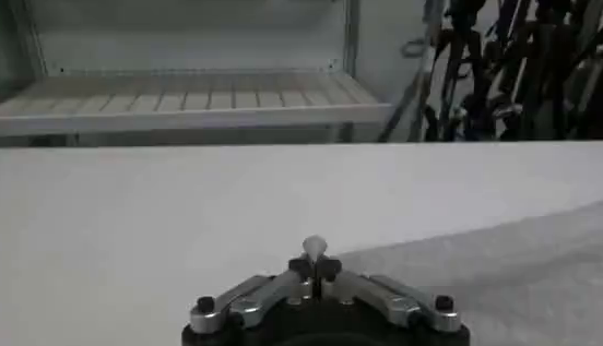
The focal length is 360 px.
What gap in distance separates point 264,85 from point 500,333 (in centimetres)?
87.2

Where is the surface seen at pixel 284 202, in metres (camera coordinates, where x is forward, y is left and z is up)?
(0.356, 0.017, -0.029)

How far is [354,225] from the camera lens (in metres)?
0.327

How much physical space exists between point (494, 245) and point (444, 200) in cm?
7.3

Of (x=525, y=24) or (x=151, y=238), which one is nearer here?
(x=151, y=238)

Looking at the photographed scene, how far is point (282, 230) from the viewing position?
1.037 ft

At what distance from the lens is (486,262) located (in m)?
0.289

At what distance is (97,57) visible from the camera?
3.367ft

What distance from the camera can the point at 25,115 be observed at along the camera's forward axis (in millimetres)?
730

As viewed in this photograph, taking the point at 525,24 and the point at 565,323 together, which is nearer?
the point at 565,323

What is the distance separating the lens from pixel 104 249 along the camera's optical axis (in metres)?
0.285

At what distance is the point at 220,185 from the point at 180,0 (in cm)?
83.9

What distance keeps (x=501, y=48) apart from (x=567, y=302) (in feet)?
2.569

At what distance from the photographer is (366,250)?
0.974 ft

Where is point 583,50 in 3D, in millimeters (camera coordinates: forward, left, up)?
(1168, -897, 389)

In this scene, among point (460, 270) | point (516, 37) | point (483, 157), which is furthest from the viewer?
point (516, 37)

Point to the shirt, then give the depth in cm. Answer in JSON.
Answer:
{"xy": [553, 272], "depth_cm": 28.1}

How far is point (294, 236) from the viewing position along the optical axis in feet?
1.019
